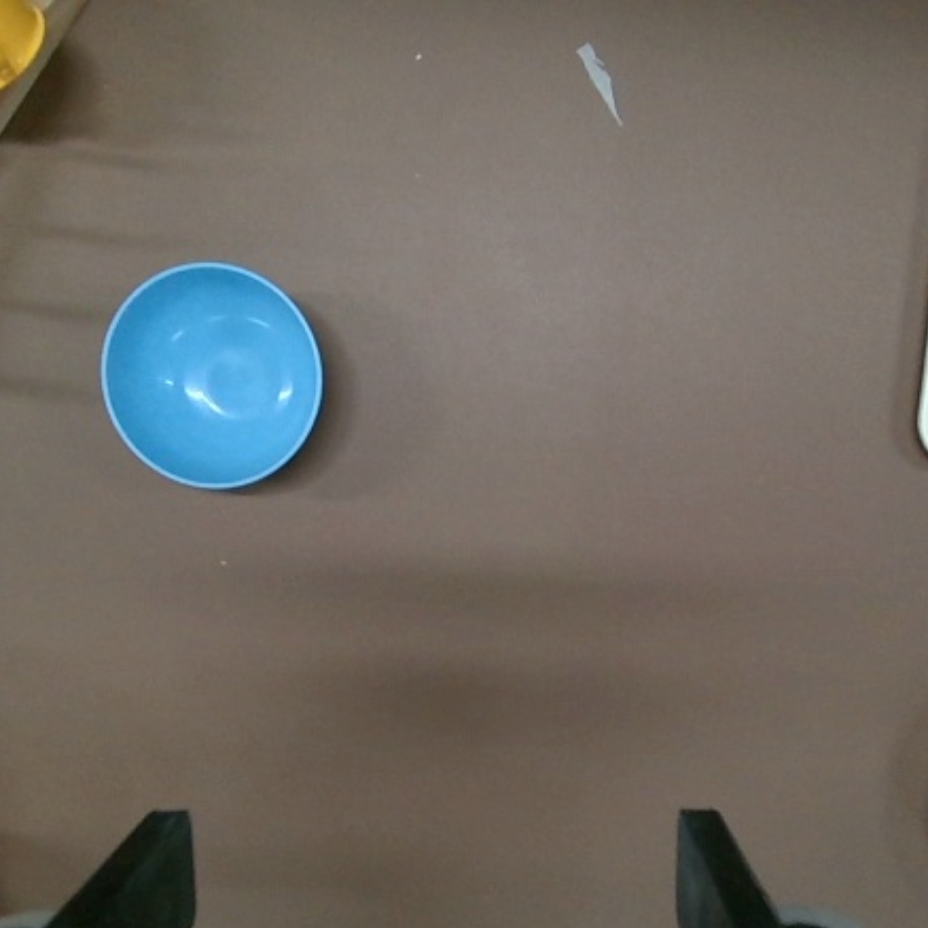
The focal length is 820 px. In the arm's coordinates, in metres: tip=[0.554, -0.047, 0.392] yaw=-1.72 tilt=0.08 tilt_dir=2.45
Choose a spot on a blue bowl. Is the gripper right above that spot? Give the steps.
Blue bowl: pixel (212, 376)
Going straight down, the gripper lands at: (499, 518)
Offset right in the picture ~ -0.183 m
Offset up in the picture ~ 0.097 m
Picture right, in the arm's axes = (cos(yaw), sin(yaw)) = (cos(-1.72), sin(-1.72)) = (-0.149, -0.989)
Picture up, in the arm's axes = (-sin(yaw), cos(yaw)) = (0.989, -0.149)
Move = offset right * picture right + offset up * picture up = -0.183 * (-0.149, -0.989) + 0.097 * (0.989, -0.149) = (0.123, 0.167) m
New position = tip + move = (0.554, -0.047) + (0.123, 0.167) = (0.677, 0.120) m
Distance to move = sqrt(0.123**2 + 0.167**2) = 0.207 m
Lined up (within 0.02 m)? 0.207 >= 0.02, so no
